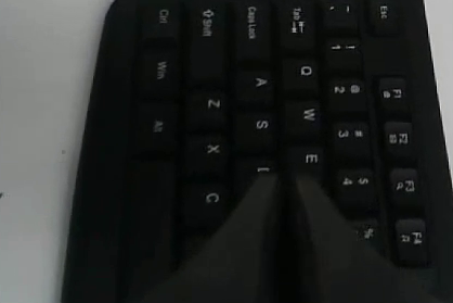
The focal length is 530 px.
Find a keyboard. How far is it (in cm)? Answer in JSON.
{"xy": [224, 88], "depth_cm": 21.9}
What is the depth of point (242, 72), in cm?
22.0
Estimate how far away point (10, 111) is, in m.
0.229
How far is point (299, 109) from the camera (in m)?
0.215
